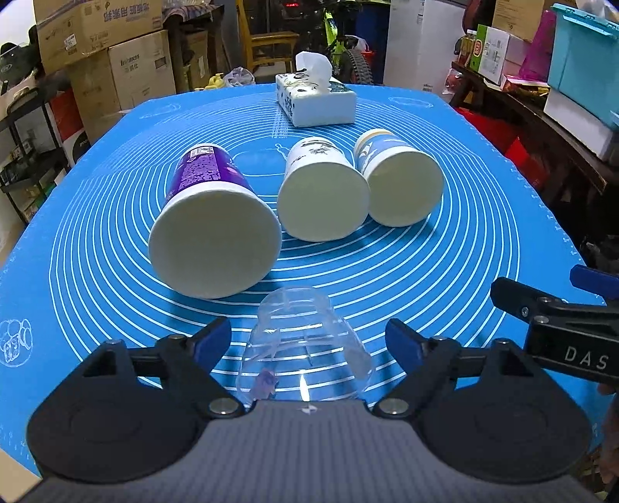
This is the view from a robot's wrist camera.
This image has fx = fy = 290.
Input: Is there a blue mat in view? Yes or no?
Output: yes
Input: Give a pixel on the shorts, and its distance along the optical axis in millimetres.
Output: I don't see the shorts anywhere in the frame.
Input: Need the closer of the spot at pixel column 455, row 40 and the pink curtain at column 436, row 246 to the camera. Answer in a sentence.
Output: I can't tell, because I don't see any pink curtain.
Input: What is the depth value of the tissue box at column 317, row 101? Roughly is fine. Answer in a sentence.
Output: From the viewpoint of this photo, the tissue box at column 317, row 101 is 339 mm away.
